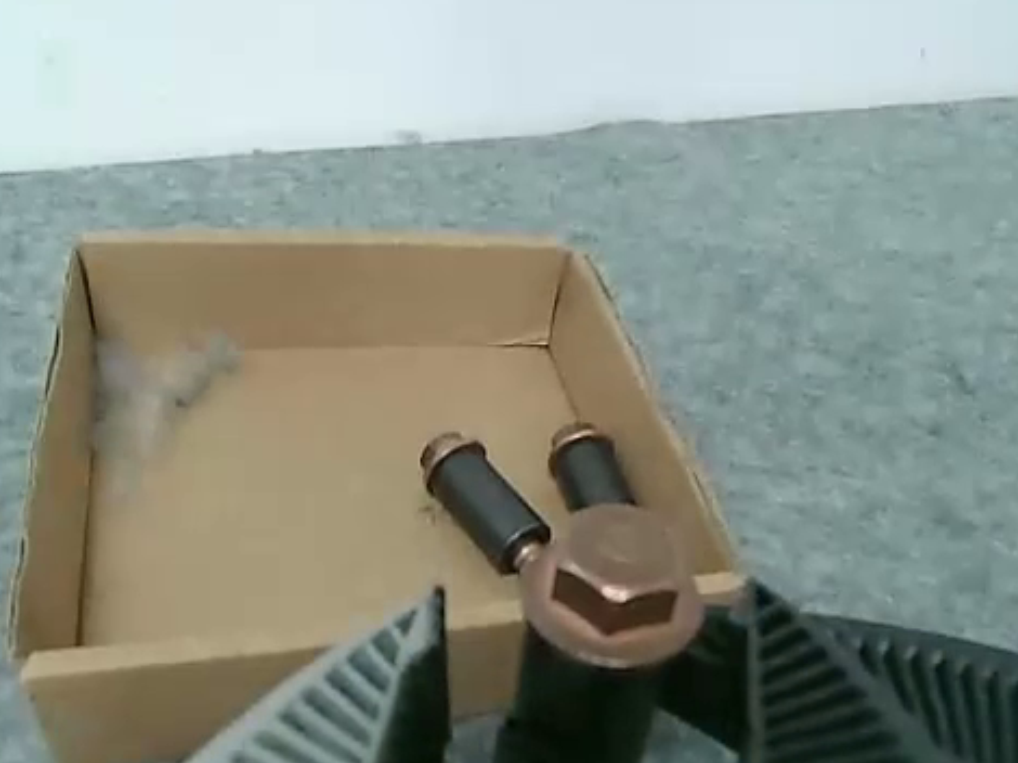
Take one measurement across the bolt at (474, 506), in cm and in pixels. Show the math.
True size ≈ 2.0 cm
Endpoints: (454, 524), (505, 479)
Size in the image = √((505 - 454)² + (524 - 479)²) = 68 px
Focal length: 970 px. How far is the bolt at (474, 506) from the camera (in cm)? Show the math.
Depth = focal length × true size / size in the image = 970 × 2.0 / 68 = 28.5 cm
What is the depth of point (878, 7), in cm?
57.2
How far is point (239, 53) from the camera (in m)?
0.44
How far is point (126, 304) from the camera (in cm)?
32.0
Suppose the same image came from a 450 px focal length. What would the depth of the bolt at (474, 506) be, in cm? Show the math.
Depth = focal length × true size / size in the image = 450 × 2.0 / 68 = 13.2 cm
